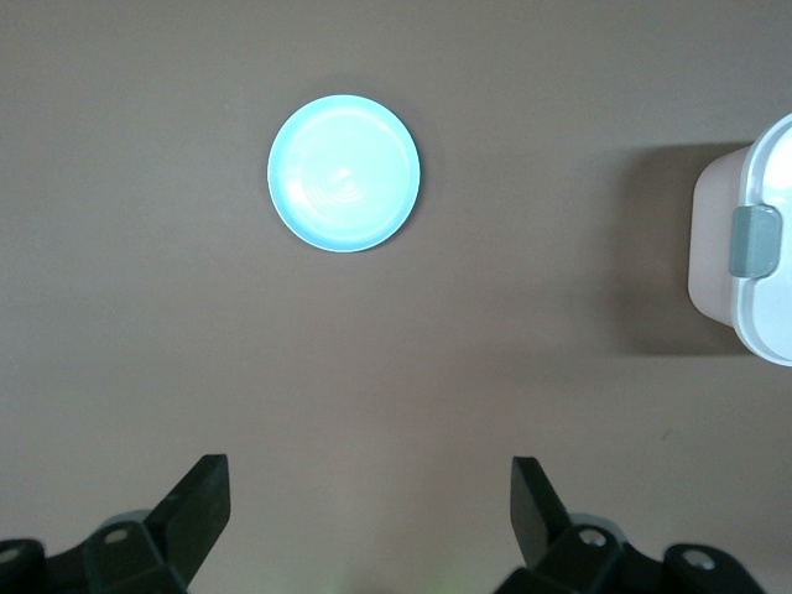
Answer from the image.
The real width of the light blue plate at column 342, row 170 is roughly 18.4 centimeters.
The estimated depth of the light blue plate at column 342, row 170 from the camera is 58.8 centimeters.
